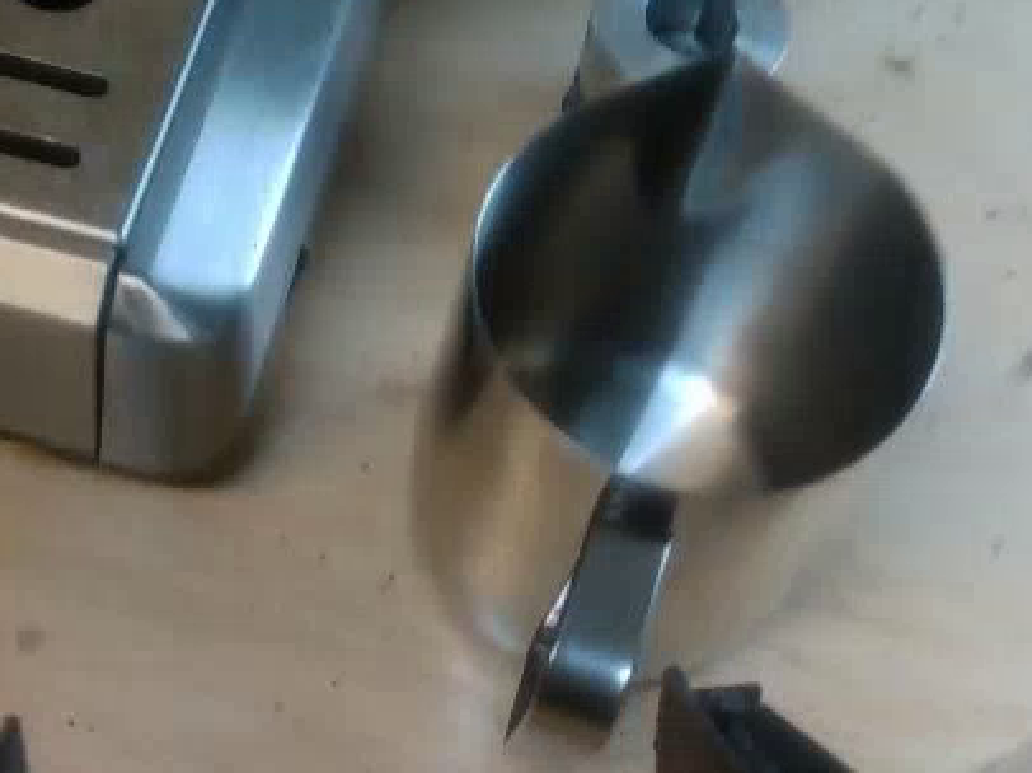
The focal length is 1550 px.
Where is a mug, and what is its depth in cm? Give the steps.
Location: (697, 324)
Edge pixels: (475, 625), (825, 119)
Apparent size = √((825 − 475)² + (625 − 119)²) = 615 px
Actual size ≈ 11.4 cm
Distance = focal length × actual size ÷ apparent size = 1550 × 11.4 ÷ 615 = 28.7 cm
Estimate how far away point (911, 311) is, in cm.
24.0
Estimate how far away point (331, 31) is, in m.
0.302
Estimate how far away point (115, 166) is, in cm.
28.1
